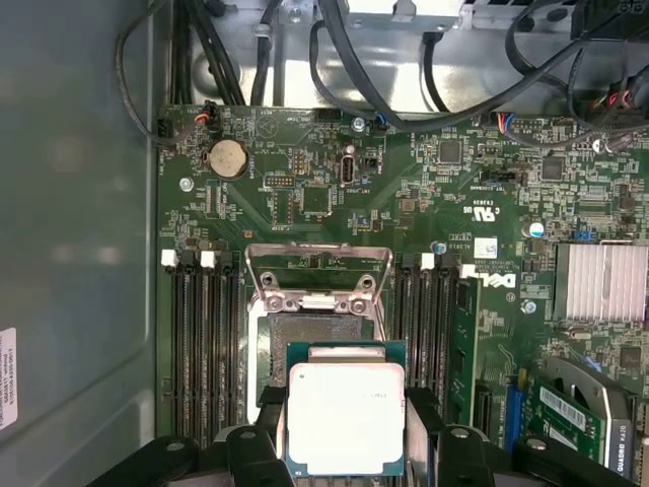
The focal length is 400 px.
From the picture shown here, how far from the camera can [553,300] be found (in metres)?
0.228

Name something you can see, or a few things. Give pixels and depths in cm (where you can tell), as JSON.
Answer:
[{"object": "cpu", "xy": [347, 414], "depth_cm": 14.2}, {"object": "open motherboard socket", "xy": [306, 336]}, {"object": "finned heat sink", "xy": [605, 283], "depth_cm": 21.5}]

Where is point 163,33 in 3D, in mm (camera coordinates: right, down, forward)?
(-91, -122, 226)

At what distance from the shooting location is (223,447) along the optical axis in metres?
0.103

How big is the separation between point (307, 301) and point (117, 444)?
0.118 meters

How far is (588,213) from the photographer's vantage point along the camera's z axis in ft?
0.742

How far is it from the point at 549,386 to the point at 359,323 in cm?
9.9

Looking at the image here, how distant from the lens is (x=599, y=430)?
160mm

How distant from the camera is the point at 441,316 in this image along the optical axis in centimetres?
22.6

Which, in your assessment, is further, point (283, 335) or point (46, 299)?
point (283, 335)

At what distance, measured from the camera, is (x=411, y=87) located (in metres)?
0.235

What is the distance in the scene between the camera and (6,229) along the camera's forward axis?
119 mm

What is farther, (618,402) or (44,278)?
(618,402)

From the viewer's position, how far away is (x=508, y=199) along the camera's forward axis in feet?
0.740

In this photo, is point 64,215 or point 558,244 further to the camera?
point 558,244

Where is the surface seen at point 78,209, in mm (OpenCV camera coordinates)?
(-96, -15, 155)

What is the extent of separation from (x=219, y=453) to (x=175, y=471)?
13 mm

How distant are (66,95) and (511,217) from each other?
0.219 metres
